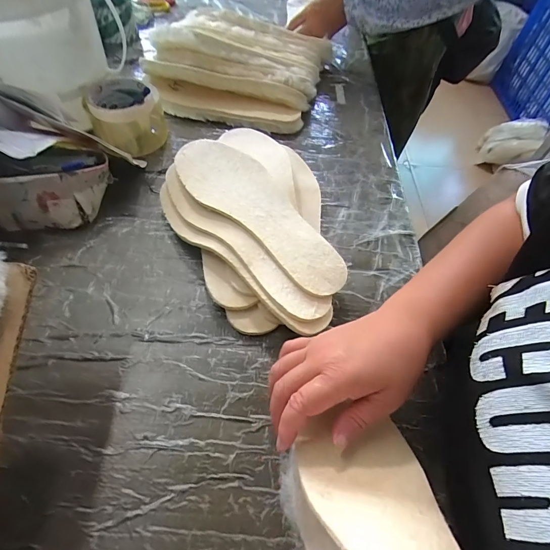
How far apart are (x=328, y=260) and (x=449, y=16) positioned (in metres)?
0.534

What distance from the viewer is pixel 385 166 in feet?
1.711

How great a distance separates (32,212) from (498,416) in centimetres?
49.1

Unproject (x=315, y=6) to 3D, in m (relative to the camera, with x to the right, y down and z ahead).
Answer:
(0.075, -0.499, 0.630)

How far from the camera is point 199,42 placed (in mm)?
520

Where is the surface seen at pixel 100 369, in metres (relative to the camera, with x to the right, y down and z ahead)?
(-0.173, 0.094, 0.336)

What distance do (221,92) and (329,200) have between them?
0.257m

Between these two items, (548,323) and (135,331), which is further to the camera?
(135,331)

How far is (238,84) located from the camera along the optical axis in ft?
1.753

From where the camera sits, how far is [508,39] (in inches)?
79.67

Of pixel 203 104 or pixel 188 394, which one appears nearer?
pixel 188 394

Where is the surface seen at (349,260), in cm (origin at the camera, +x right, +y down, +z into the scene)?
(9.2, -1.8, 42.0)

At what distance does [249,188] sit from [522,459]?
349 millimetres

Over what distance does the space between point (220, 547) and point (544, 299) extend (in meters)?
0.298

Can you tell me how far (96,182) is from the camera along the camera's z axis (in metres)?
0.420

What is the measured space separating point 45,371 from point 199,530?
207 mm

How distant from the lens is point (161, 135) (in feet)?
1.605

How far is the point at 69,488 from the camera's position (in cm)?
28.2

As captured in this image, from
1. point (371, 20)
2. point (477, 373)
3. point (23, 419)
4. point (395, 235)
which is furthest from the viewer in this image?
point (371, 20)

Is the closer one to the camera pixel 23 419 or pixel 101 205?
pixel 23 419

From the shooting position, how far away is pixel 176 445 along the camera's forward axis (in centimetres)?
30.3

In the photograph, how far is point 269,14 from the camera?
30.05 inches

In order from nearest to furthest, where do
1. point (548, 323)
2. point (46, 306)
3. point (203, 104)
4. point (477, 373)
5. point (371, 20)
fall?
point (548, 323)
point (477, 373)
point (46, 306)
point (203, 104)
point (371, 20)
